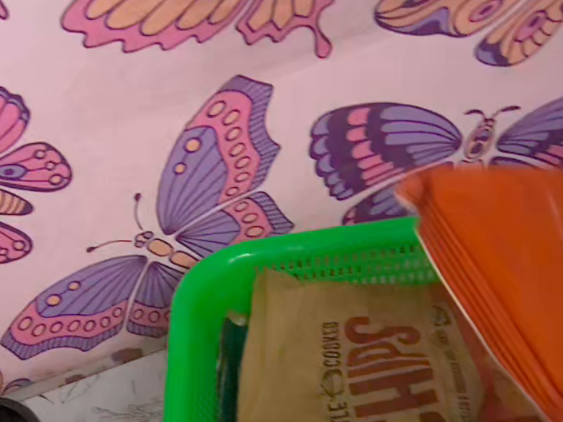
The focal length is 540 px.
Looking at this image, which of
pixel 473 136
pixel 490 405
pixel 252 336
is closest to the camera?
pixel 490 405

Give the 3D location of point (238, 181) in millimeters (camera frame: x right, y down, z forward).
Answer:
(-44, -25, 506)

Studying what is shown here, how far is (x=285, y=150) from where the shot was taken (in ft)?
1.679

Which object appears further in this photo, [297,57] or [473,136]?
[473,136]

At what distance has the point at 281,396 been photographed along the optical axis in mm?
373

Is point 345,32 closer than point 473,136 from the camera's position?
Yes

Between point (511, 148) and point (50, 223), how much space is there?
1.498 ft

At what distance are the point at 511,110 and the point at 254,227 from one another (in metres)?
0.264

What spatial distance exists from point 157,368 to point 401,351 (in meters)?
0.217

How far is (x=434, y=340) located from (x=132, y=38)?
11.93 inches

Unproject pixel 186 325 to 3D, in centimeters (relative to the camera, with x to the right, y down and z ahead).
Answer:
(-7.3, 8.1, 39.7)

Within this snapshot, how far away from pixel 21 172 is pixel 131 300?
162 millimetres

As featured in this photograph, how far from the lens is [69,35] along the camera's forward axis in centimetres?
39.3

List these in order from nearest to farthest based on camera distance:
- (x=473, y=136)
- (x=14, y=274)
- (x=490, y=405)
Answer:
1. (x=490, y=405)
2. (x=14, y=274)
3. (x=473, y=136)

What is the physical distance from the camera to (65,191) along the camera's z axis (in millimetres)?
438

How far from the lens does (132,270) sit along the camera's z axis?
0.497 metres

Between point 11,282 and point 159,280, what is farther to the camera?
point 159,280

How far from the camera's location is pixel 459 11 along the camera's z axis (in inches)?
20.71

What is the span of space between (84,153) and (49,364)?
0.215 metres

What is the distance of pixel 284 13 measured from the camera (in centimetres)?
46.2

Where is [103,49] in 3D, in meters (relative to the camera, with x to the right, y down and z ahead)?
(-0.138, -0.117, 0.408)

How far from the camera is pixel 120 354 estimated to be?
52.3 centimetres

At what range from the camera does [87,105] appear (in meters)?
0.419
